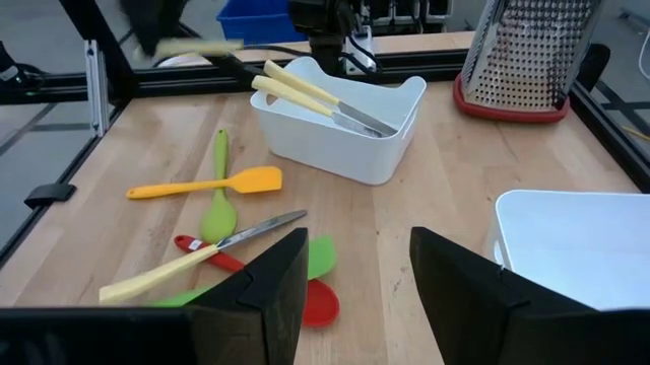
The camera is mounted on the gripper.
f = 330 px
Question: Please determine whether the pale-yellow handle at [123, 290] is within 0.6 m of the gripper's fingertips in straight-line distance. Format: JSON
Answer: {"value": true}

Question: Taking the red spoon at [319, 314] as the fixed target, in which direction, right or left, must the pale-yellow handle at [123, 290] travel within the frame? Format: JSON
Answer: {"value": "right"}

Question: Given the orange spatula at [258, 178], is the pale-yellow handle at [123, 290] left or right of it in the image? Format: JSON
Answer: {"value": "left"}

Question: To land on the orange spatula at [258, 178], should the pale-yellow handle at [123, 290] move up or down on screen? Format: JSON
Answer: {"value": "up"}

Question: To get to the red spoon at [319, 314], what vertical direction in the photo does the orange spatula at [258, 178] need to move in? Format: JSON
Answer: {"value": "down"}

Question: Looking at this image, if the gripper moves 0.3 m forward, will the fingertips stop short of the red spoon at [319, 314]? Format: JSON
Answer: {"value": false}

